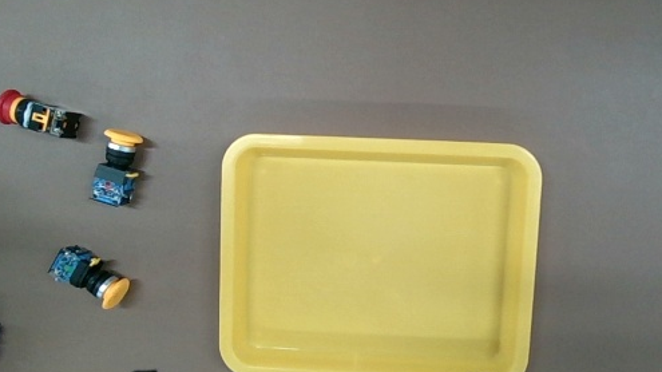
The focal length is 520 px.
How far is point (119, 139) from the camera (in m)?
0.546
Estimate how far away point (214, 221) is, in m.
0.579
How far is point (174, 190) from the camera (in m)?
0.577
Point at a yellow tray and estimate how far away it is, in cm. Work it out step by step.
Location: (376, 150)
Endpoints: (219, 255), (535, 268)
Apparent size = √((535 − 219)² + (268 − 255)²) = 316 px
Physical size ≈ 33.4 cm
Depth = focal length × physical size ÷ apparent size = 520 × 33.4 ÷ 316 = 55.0 cm
